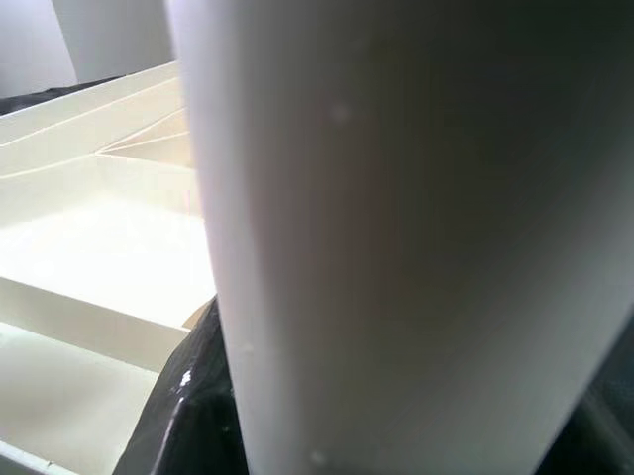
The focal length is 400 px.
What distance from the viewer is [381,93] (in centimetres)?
4.5

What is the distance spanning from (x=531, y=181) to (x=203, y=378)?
53 millimetres

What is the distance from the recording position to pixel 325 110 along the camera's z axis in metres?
0.048

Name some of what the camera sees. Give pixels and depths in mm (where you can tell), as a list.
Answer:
- gripped leg (397, 238): 51 mm
- tabletop ribs (88, 246)

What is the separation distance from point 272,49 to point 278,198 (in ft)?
0.059

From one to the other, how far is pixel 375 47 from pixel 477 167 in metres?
0.018

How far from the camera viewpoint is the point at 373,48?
4.4 cm

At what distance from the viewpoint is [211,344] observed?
0.064 metres

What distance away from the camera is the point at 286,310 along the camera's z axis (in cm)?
5.8

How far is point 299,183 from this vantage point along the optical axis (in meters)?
0.052

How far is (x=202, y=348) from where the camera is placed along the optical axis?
6.4cm

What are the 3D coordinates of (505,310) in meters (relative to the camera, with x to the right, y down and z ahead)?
(0.025, 0.010, 0.053)

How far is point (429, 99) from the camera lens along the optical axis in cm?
4.4

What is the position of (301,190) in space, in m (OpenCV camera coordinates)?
(-0.002, -0.005, 0.052)

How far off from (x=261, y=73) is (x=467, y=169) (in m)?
0.027
